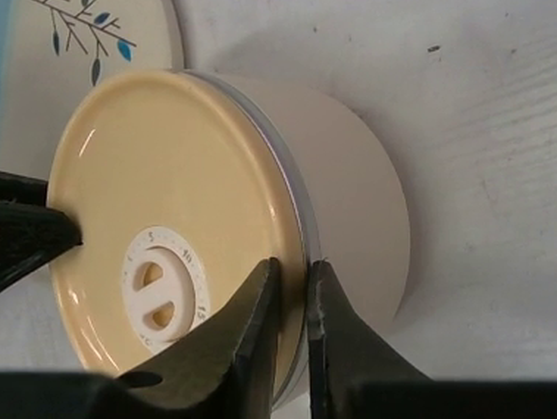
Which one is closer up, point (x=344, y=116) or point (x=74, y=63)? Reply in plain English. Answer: For point (x=344, y=116) versus point (x=74, y=63), closer to the camera is point (x=344, y=116).
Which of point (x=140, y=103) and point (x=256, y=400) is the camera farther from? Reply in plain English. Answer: Of point (x=140, y=103) and point (x=256, y=400), the one sitting further away is point (x=140, y=103).
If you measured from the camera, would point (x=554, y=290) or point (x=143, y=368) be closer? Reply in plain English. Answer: Looking at point (x=554, y=290) and point (x=143, y=368), what sits nearer the lens is point (x=143, y=368).
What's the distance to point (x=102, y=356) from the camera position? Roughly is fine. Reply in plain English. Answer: The camera is separated from point (x=102, y=356) by 20 cm.
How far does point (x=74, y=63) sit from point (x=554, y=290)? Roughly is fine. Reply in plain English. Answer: The distance from point (x=554, y=290) to point (x=74, y=63) is 25 cm.
